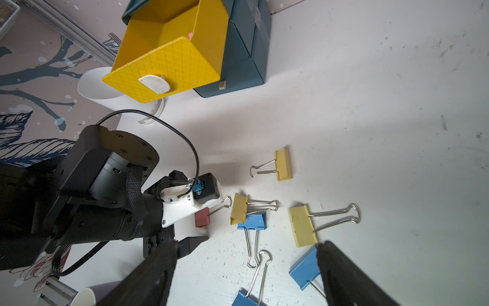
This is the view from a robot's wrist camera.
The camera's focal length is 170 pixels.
Input: To retreat from the yellow drawer seen at x=168, y=50, should a gripper at the image's centre head left or right in the picture?
Output: right
Input: As the wrist camera sees it, which direction, left or right, takes the gripper away from contact with the yellow clip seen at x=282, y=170?
Output: left
